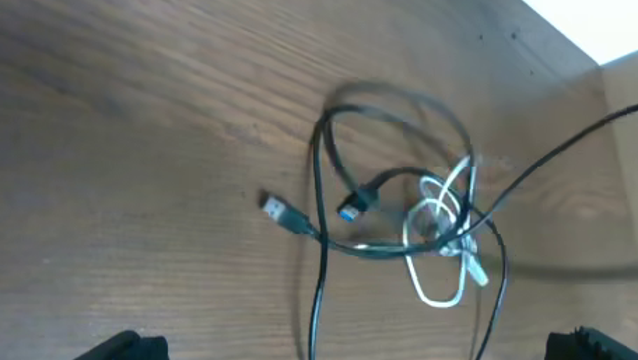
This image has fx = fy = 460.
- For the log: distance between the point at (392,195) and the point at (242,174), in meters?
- Around 0.148 m.
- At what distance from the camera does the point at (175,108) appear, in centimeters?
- The depth is 29.6 cm.
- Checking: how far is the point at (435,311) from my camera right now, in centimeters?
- About 40.3 cm.
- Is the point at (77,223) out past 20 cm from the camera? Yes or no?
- yes
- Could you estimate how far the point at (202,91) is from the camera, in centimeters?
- Close to 31.1 cm.
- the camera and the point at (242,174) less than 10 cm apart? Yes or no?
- no
